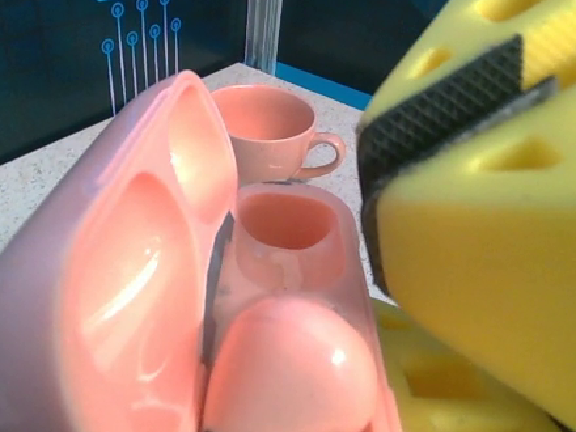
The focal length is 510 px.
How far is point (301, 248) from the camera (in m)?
0.085
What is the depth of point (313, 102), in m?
0.703
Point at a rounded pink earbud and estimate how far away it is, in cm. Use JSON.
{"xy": [296, 414], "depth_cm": 4.7}
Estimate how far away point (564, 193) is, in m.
0.036
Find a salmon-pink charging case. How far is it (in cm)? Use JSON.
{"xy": [76, 276], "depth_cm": 4.4}
